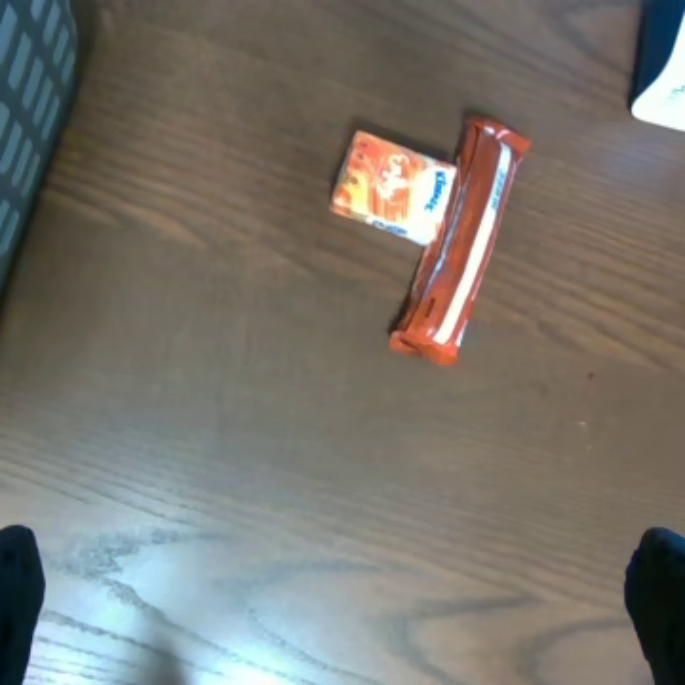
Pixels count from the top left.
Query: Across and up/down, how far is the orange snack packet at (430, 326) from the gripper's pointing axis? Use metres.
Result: You'd move 0.067 metres right and 0.102 metres down.
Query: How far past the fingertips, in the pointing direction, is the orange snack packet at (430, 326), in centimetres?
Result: Around 31.1 centimetres forward.
